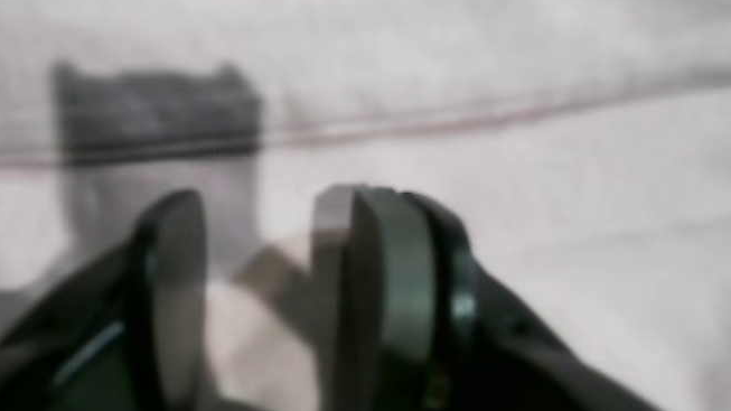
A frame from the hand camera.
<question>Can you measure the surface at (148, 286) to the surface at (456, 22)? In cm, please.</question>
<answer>8.8 cm</answer>
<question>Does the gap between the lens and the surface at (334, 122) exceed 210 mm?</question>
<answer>no</answer>
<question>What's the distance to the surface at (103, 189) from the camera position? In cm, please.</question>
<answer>11.9 cm</answer>
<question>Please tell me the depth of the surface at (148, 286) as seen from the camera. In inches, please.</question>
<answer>3.2 in</answer>
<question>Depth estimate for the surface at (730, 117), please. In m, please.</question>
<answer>0.144 m</answer>
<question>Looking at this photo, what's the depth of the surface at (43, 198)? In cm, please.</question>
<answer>11.6 cm</answer>
